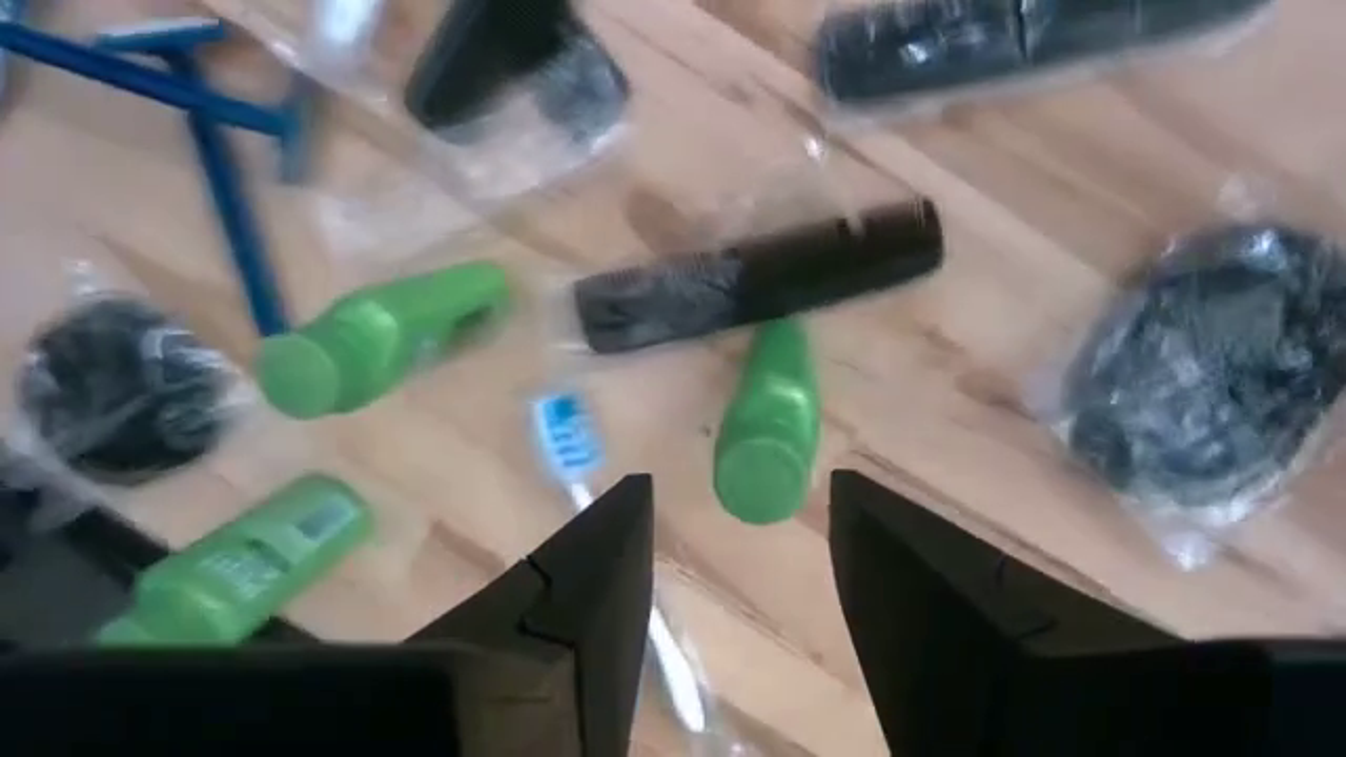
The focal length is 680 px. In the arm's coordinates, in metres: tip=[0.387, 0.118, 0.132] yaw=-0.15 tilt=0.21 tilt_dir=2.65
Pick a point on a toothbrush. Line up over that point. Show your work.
Toothbrush: at (562, 430)
Where the gripper would land: (779, 373)
Offset right in the image ≈ -0.083 m
Offset up in the image ≈ -0.043 m
Image right, in the arm's axes = (cos(yaw), sin(yaw)) = (cos(-0.15), sin(-0.15)) = (0.989, -0.149)
Image up, in the arm's axes = (-sin(yaw), cos(yaw)) = (0.149, 0.989)
Move = offset right · image right + offset up · image up = -0.083 · (0.989, -0.149) + (-0.043) · (0.149, 0.989) = (-0.088, -0.030) m
Goal = tip + move = (0.387, 0.118) + (-0.088, -0.030) = (0.299, 0.088) m
Distance to move = √((-0.088)² + (-0.030)²) = 0.093 m
Lined up before moving (within 0.02 m)? 0.093 ≥ 0.02, so no
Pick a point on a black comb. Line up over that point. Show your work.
Black comb: at (810, 266)
Where the gripper would land: (779, 373)
Offset right in the image ≈ 0.006 m
Offset up in the image ≈ 0.019 m
Image right, in the arm's axes = (cos(yaw), sin(yaw)) = (cos(-0.15), sin(-0.15)) = (0.989, -0.149)
Image up, in the arm's axes = (-sin(yaw), cos(yaw)) = (0.149, 0.989)
Move = offset right · image right + offset up · image up = 0.006 · (0.989, -0.149) + 0.019 · (0.149, 0.989) = (0.009, 0.018) m
Goal = tip + move = (0.387, 0.118) + (0.009, 0.018) = (0.396, 0.136) m
Distance to move = √(0.009² + 0.018²) = 0.02012 m
Lined up before moving (within 0.02 m)? 0.02012 ≥ 0.02, so no
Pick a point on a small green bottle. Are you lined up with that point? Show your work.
Small green bottle: at (217, 587)
Where the gripper would land: (779, 373)
Offset right in the image ≈ -0.178 m
Offset up in the image ≈ -0.080 m
Image right, in the arm's axes = (cos(yaw), sin(yaw)) = (cos(-0.15), sin(-0.15)) = (0.989, -0.149)
Image up, in the arm's axes = (-sin(yaw), cos(yaw)) = (0.149, 0.989)
Move = offset right · image right + offset up · image up = -0.178 · (0.989, -0.149) + (-0.080) · (0.149, 0.989) = (-0.188, -0.053) m
Goal = tip + move = (0.387, 0.118) + (-0.188, -0.053) = (0.199, 0.065) m
Distance to move = √((-0.188)² + (-0.053)²) = 0.195 m
Lined up (within 0.02 m)? 0.195 ≥ 0.02, so no
